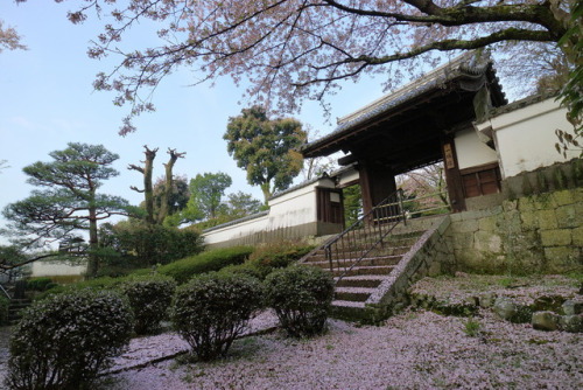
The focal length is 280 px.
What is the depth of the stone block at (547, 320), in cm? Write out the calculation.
Endpoints: (530, 321), (560, 321)
Actual size ≈ 35.7 cm
Size in the image = 560 - 530 = 30 px
Depth = focal length * actual size / size in the image = 280 * 35.7 / 30 = 333.2 cm
